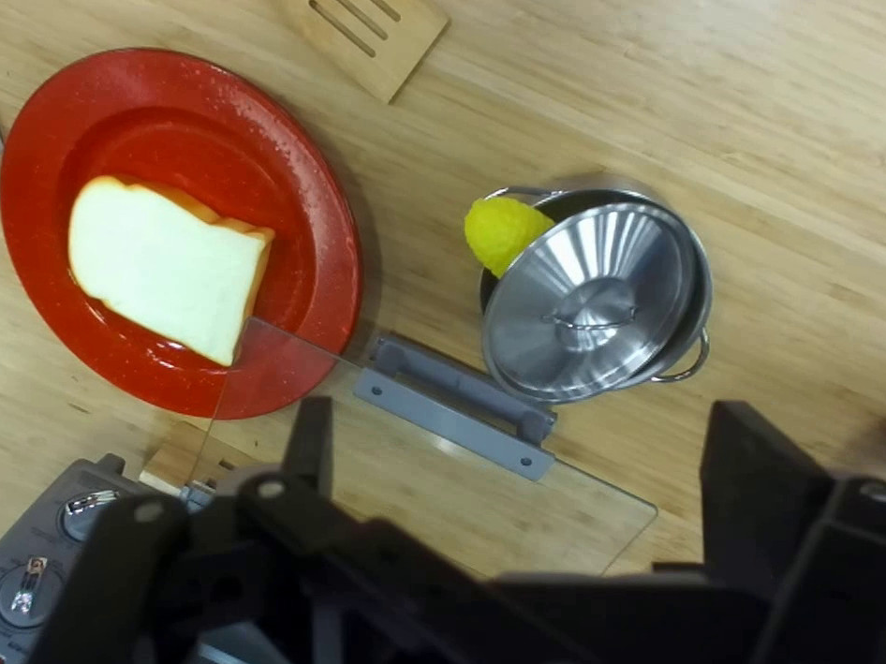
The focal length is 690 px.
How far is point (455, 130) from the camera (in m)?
0.406
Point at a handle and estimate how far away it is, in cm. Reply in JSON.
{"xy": [452, 424], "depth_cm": 43.1}
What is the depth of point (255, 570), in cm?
11.4
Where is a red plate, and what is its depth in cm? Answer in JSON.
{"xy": [322, 235], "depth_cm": 43.7}
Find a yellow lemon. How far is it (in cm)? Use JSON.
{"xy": [505, 233], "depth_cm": 32.8}
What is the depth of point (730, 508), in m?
0.150
